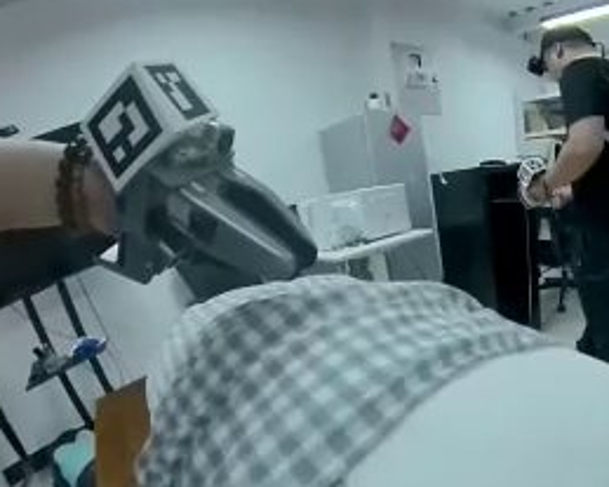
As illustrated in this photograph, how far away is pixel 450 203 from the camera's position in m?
1.691

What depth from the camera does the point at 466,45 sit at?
3.002 m

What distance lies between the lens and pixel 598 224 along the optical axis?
0.959 metres

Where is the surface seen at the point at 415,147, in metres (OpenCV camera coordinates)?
(0.669, -0.640, 2.310)

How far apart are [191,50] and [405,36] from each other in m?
1.545

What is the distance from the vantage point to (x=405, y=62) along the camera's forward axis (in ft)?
8.864

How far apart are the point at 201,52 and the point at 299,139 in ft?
2.668

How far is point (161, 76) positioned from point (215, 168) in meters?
0.082

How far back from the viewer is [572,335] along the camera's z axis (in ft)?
5.202

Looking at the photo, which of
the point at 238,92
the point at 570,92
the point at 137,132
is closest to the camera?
the point at 137,132

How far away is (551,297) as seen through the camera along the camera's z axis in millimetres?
2121

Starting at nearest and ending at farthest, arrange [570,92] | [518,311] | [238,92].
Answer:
[570,92] → [518,311] → [238,92]

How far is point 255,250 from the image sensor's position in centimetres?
25.7

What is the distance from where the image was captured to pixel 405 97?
8.817ft

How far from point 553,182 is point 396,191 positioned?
32.80 inches

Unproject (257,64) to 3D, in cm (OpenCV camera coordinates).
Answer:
(-33.8, -112.8, 240.1)

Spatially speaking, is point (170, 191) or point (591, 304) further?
point (591, 304)

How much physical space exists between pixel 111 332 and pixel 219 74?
1595 mm

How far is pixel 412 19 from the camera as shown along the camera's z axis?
2771mm

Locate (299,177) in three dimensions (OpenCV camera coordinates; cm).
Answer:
(-3.7, -42.5, 248.5)

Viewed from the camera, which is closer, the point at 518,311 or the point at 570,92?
the point at 570,92

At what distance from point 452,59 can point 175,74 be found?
326.7 centimetres
